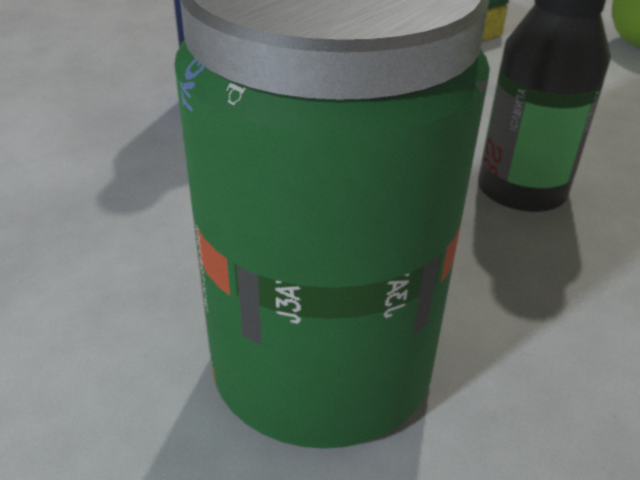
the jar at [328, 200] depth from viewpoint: 6.5 inches
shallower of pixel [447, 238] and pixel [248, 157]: pixel [248, 157]
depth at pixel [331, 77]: 5.8 inches
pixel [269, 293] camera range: 7.4 inches
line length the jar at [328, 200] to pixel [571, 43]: 7.3 inches
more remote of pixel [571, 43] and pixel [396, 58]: pixel [571, 43]
